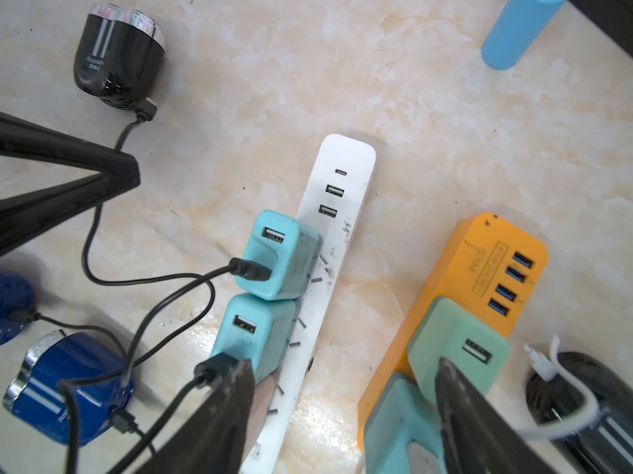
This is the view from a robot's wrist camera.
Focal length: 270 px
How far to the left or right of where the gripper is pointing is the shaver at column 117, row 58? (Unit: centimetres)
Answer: 17.2 to the left
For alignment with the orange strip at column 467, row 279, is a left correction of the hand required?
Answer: no
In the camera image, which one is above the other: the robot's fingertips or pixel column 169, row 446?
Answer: the robot's fingertips
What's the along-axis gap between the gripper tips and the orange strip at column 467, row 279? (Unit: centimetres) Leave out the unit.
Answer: 7.3
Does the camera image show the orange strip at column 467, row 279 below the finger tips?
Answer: no
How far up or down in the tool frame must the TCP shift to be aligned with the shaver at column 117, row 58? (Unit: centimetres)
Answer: 10.5 up
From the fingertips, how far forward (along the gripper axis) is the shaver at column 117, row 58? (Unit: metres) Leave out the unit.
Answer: 0.166
